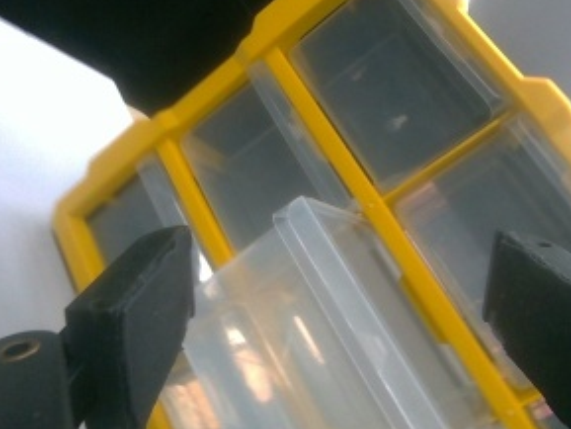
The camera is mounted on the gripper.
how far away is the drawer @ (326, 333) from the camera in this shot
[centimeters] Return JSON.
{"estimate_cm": 15.7}
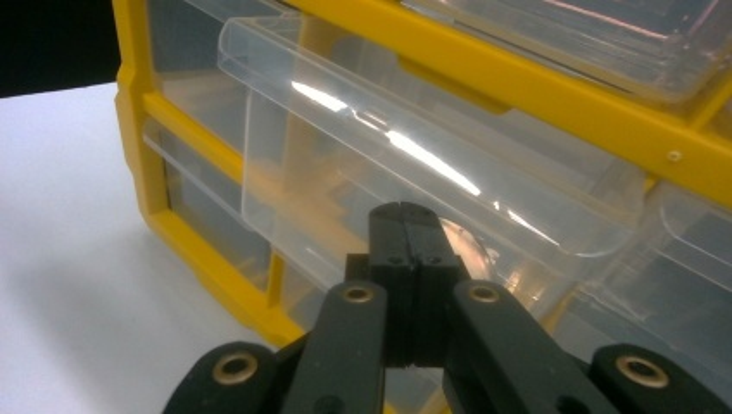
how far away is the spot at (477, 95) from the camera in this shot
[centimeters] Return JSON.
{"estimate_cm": 10.9}
